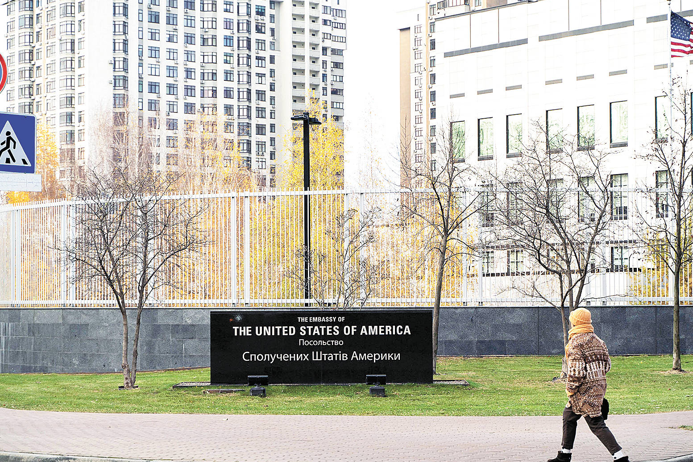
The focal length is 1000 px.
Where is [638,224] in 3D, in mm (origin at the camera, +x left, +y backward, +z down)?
(-6856, -23445, -157)

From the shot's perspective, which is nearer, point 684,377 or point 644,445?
point 644,445

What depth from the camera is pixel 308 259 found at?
77.7 feet

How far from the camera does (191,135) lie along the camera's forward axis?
65.5 metres

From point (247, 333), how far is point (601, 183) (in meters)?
9.87

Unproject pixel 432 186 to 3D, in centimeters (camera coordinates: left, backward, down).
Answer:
(-189, -2195, -97)

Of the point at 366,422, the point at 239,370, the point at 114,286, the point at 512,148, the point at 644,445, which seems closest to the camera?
the point at 644,445

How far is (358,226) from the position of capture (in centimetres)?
2372

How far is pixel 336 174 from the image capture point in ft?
156

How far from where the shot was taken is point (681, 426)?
12483 millimetres

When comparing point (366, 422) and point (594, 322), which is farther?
point (594, 322)

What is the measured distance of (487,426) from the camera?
12.8 m

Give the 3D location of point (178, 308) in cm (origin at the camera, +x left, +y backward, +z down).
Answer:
(408, -2423, 187)

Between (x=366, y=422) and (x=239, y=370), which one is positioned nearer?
(x=366, y=422)

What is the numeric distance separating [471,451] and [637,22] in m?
54.1

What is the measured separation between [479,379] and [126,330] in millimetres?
6841

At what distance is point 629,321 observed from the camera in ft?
80.3

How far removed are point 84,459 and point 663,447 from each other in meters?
6.17

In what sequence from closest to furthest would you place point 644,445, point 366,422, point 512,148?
point 644,445
point 366,422
point 512,148

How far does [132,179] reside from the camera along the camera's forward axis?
27.9 metres

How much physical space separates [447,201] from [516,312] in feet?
11.0

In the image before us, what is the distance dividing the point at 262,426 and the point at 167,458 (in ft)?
9.74

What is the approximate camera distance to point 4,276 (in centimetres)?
2667
